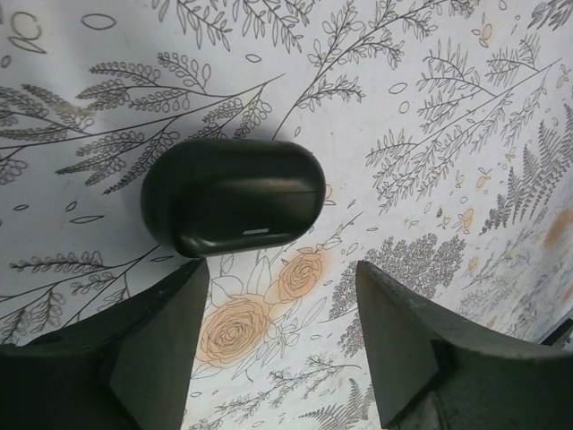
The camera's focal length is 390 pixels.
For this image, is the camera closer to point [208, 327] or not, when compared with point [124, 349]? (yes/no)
no

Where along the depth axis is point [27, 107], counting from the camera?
9.8 centimetres

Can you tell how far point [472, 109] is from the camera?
21.3 centimetres

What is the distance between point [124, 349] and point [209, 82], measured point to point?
8.4 centimetres

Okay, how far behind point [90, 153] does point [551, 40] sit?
11.8 centimetres

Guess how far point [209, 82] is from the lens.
12.3 centimetres

